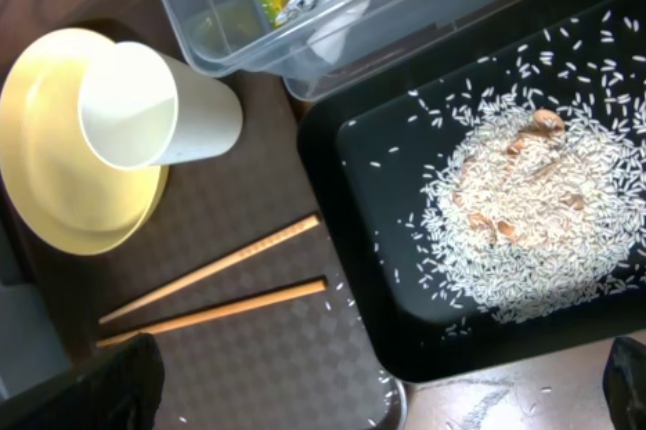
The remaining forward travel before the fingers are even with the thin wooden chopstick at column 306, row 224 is 9 inches.
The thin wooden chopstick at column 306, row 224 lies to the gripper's left.
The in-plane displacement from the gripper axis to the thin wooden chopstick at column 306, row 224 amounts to 2 inches left and 3 inches down.
